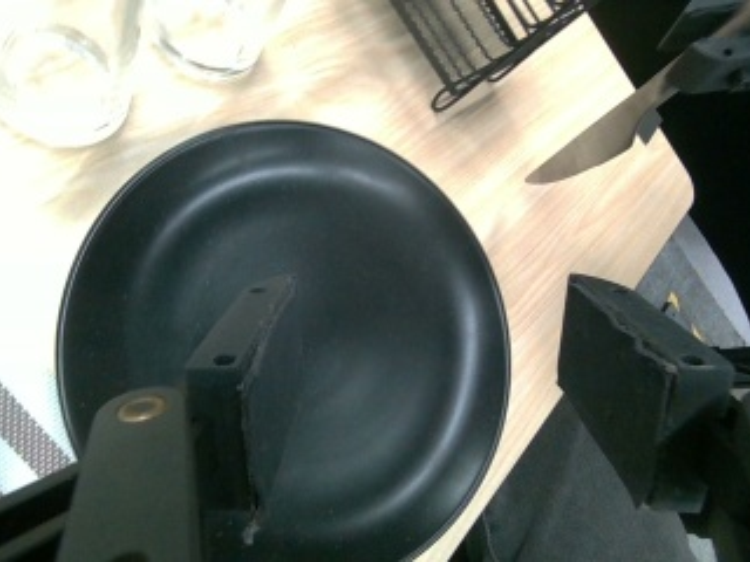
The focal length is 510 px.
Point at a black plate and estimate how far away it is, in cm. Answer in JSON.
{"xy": [273, 200], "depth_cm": 25.2}
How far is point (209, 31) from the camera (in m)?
0.232
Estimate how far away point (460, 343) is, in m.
0.282
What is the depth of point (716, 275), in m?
1.575
